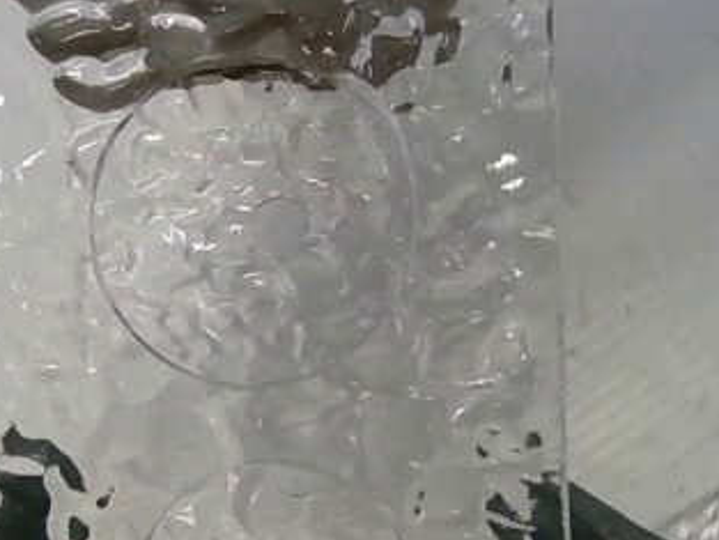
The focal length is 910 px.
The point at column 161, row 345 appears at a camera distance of 10.8 cm.
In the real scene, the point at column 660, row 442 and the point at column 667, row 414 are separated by 0.8 cm, point to point.
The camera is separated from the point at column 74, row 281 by 10.8 cm.
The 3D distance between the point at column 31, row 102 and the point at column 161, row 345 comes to 3.3 cm.
